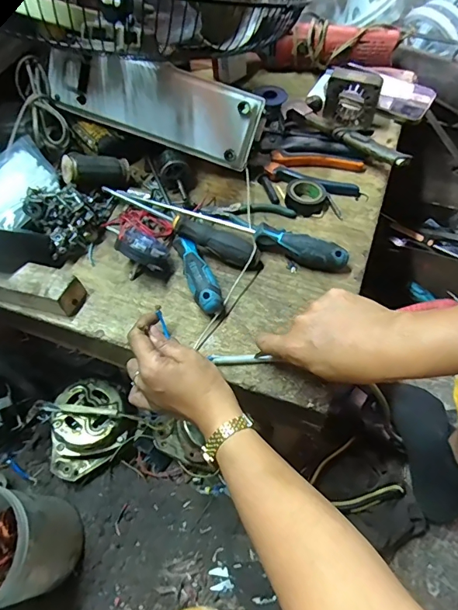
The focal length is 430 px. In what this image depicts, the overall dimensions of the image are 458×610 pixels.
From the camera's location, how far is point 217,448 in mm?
382

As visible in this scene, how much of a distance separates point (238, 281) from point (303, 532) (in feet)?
0.931

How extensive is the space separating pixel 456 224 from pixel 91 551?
0.858 meters

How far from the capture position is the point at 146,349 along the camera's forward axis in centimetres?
41.9

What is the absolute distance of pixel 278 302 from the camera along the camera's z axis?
497mm

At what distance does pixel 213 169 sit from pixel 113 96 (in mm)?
160

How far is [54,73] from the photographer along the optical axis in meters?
0.567

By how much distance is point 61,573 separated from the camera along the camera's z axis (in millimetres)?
581

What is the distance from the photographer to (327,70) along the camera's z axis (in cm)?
73.2

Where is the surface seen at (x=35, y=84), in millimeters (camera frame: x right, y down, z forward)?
(-254, -290, 568)

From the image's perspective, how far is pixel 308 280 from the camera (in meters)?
0.514

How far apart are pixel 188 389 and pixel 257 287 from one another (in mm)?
161

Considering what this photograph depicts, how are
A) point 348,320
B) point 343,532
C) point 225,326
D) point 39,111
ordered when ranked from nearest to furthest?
point 343,532
point 348,320
point 225,326
point 39,111

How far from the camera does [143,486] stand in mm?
685

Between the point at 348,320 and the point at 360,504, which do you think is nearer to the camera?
the point at 348,320

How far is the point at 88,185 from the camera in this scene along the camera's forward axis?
0.560 meters

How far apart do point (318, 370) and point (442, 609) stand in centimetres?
47.6

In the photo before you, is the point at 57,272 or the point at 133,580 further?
the point at 133,580

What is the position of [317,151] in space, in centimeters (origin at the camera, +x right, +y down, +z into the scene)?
(12.8, -22.4, 63.0)

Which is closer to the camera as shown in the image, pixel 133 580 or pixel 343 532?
pixel 343 532

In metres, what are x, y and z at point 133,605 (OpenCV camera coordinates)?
(-0.132, 0.417, 0.599)

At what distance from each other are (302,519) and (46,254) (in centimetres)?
39.3

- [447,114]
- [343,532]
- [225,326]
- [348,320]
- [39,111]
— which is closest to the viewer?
[343,532]
